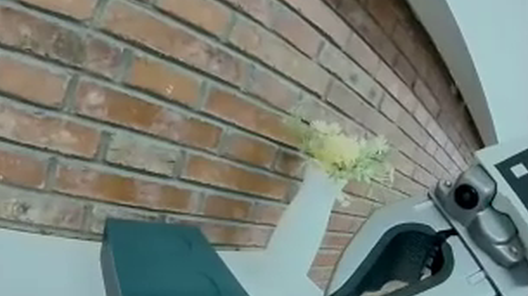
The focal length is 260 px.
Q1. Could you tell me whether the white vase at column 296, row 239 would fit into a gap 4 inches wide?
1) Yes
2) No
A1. 1

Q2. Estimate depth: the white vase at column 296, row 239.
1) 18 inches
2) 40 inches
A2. 1

